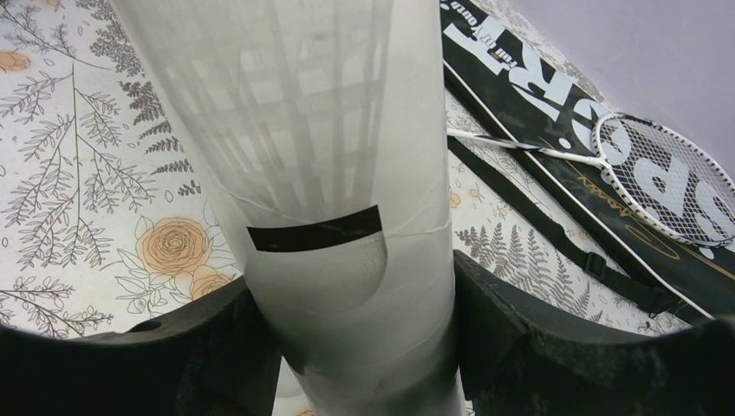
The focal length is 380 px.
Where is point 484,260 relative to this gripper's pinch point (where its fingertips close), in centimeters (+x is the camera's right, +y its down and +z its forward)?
(9.8, 2.3, 17.0)

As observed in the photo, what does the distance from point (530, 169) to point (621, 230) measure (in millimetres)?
110

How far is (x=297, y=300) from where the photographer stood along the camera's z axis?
0.08m

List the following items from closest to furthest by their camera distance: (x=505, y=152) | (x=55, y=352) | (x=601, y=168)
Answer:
(x=55, y=352) < (x=505, y=152) < (x=601, y=168)

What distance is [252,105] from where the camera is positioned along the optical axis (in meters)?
0.06

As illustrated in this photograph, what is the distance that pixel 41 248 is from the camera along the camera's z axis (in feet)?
0.68

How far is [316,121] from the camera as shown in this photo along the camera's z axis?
63 millimetres

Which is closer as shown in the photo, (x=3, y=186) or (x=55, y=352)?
(x=55, y=352)

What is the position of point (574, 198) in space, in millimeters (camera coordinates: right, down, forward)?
(207, -14, 380)

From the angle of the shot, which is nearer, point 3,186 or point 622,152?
point 3,186

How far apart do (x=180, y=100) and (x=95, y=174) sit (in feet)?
0.75

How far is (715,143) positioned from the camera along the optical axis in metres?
0.51

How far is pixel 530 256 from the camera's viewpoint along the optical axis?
0.34m

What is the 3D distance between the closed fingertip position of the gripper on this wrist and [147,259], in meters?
0.15

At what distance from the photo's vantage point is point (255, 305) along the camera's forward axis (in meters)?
0.10

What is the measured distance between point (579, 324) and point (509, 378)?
19mm

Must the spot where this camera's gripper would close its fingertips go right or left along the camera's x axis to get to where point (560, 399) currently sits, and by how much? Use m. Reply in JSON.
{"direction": "right", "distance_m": 0.032}

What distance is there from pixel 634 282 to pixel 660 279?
1.15 inches

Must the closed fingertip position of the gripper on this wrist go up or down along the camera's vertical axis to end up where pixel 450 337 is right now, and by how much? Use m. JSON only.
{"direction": "down", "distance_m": 0.018}

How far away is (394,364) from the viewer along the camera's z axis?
0.09 meters

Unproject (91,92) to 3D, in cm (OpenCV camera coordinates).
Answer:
(-19.8, -8.5, 26.2)

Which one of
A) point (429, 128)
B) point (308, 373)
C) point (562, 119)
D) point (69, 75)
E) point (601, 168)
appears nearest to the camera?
point (429, 128)

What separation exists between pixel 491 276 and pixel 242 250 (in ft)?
0.23

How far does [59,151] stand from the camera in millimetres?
236

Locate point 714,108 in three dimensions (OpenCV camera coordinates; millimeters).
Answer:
(456, -137, 492)

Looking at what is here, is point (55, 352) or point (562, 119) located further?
point (562, 119)

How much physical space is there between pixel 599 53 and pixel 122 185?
62.2cm
